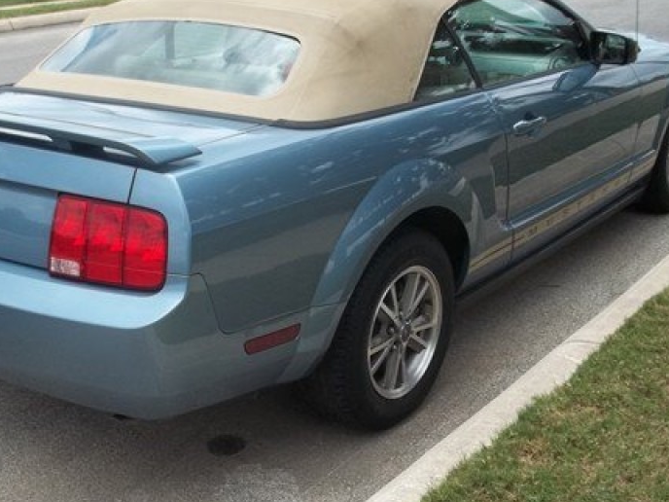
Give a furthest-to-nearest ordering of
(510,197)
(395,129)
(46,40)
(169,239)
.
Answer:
1. (46,40)
2. (510,197)
3. (395,129)
4. (169,239)

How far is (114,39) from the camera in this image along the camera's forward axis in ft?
13.4

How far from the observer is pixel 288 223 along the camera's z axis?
9.88 ft

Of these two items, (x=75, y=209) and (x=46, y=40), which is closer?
(x=75, y=209)

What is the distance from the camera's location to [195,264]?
9.03 ft

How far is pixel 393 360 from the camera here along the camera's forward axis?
3.63 metres

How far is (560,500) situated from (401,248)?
3.33 ft

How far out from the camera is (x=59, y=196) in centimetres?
287

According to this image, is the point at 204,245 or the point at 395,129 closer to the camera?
the point at 204,245

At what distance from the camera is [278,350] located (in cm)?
308

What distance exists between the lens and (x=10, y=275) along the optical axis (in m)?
2.95

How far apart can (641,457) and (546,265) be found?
2.31 m

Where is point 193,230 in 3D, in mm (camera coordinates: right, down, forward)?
(-397, -59, 2737)

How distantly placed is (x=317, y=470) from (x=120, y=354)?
38.9 inches

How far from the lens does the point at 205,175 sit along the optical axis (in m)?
2.82

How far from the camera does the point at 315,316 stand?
10.4 feet

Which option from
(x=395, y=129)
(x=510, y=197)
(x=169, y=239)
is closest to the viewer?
(x=169, y=239)

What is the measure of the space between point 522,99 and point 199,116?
146 centimetres

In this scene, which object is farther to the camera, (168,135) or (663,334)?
(663,334)

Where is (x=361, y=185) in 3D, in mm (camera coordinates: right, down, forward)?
(88, -217, 3263)

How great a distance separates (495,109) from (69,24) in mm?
15247

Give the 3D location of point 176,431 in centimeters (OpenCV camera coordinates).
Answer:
(-60, 69, 369)

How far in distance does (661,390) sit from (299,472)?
1.31 meters
